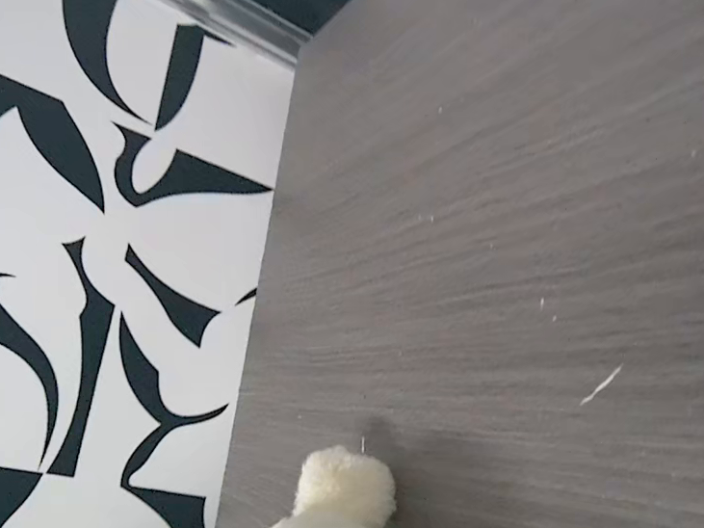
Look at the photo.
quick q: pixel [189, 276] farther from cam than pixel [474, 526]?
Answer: yes
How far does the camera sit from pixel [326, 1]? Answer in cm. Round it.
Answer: 71
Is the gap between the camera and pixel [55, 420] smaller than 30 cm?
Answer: no
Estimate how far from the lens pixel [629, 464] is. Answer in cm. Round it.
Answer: 25
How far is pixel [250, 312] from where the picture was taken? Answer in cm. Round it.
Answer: 72
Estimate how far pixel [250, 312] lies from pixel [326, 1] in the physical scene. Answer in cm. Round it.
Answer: 30
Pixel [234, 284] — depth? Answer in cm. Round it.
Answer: 71
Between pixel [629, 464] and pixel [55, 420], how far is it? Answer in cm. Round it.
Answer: 53
